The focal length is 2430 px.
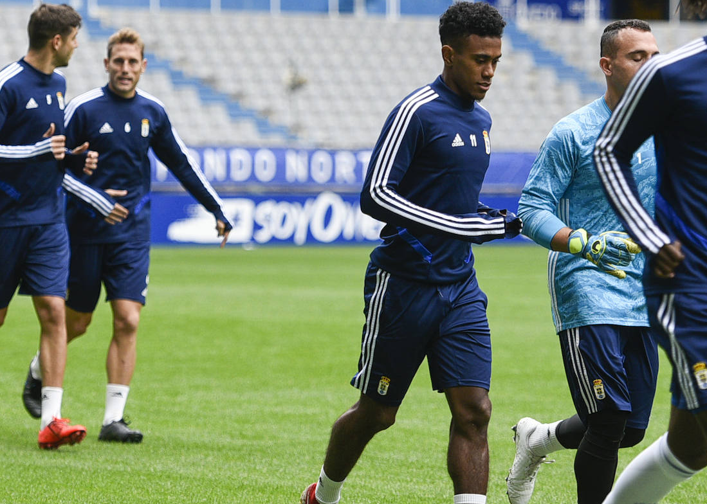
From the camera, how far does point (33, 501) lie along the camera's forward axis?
11342mm

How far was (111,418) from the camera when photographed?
1493cm

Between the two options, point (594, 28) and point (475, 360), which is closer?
point (475, 360)

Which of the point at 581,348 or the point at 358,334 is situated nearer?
the point at 581,348

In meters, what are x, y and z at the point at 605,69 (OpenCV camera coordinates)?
(1.03, -0.75, 10.00)

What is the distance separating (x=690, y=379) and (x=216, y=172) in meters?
46.9

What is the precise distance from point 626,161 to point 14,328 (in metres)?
19.5

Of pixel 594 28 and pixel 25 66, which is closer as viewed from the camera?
pixel 25 66

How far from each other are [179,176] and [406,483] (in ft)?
13.4

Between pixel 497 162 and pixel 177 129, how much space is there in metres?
10.4

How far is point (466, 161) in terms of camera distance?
941cm

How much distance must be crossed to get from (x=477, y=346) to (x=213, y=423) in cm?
676

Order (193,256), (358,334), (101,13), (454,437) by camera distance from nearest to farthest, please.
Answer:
1. (454,437)
2. (358,334)
3. (193,256)
4. (101,13)

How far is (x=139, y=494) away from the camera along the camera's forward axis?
11.8 meters

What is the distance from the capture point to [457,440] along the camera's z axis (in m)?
9.39

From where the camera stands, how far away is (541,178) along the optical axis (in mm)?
9851

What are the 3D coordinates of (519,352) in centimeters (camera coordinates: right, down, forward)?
(160, 97, 2345)

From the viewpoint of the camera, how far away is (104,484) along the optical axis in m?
12.2

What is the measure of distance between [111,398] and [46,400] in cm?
67

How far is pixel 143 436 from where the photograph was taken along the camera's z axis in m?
15.1

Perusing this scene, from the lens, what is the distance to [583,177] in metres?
9.93

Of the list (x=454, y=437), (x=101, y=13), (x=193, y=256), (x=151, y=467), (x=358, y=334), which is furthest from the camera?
(x=101, y=13)

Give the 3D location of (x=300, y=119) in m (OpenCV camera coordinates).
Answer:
(-1.44, -3.56, 65.48)
